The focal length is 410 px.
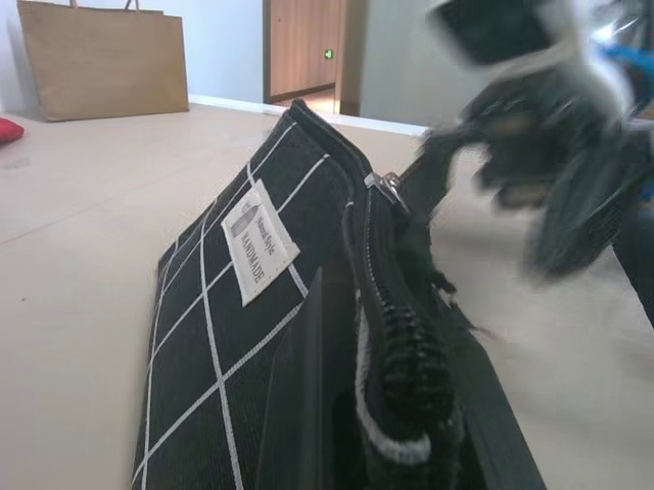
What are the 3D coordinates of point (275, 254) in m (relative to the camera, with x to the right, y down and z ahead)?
(-0.017, 0.003, 0.135)

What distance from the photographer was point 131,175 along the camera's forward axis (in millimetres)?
401

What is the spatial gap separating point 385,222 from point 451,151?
125 millimetres

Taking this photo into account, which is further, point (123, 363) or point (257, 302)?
point (123, 363)

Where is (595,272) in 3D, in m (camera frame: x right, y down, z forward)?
(0.182, 0.018, 0.274)

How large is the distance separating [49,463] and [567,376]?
210 mm

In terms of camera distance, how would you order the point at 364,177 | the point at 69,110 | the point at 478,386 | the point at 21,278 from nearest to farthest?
the point at 478,386, the point at 364,177, the point at 21,278, the point at 69,110

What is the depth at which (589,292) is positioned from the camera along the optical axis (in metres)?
0.250

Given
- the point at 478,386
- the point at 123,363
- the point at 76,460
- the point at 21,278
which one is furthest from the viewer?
the point at 21,278

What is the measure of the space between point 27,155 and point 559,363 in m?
0.533

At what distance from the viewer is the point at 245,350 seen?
0.394 feet

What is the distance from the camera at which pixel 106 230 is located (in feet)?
0.953

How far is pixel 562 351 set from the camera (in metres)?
0.199

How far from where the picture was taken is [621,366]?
192mm

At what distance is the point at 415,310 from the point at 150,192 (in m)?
0.347

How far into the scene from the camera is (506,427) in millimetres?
64

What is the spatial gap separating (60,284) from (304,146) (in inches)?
6.81

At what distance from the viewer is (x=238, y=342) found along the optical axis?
0.125 meters

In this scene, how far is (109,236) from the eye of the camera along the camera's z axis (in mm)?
283

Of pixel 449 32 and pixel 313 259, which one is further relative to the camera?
pixel 449 32

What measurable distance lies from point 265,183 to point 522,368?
14.4 cm

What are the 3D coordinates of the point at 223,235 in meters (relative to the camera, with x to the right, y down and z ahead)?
(-0.045, -0.004, 0.175)
